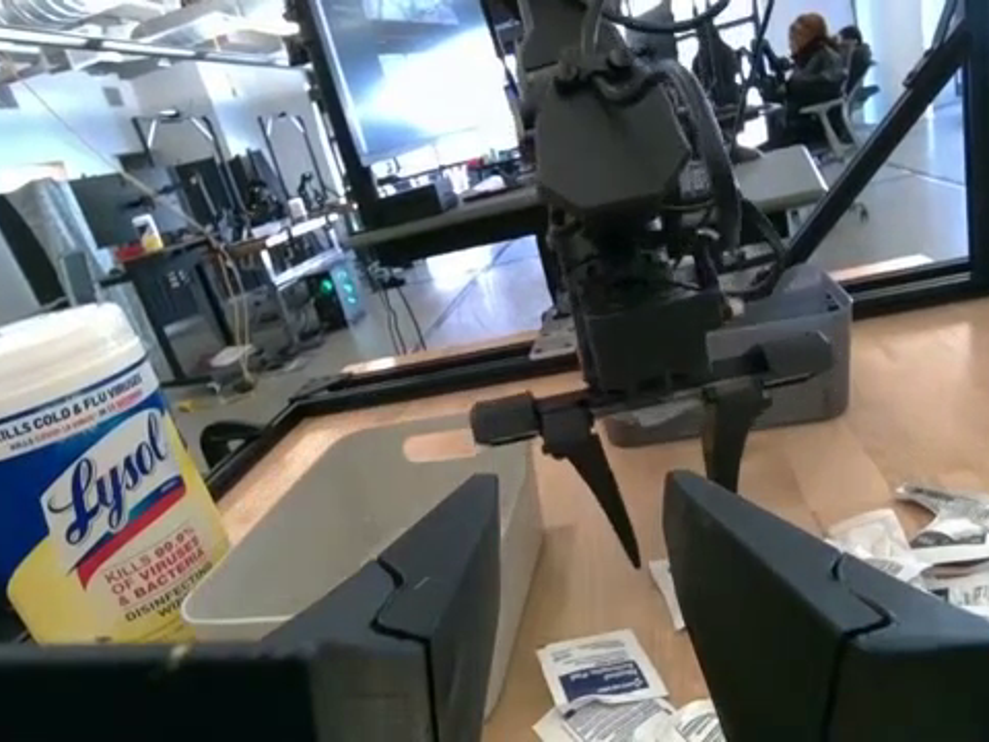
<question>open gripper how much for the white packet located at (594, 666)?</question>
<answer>approximately 1.8 inches</answer>
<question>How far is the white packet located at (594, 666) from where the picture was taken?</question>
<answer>approximately 12.0 inches</answer>
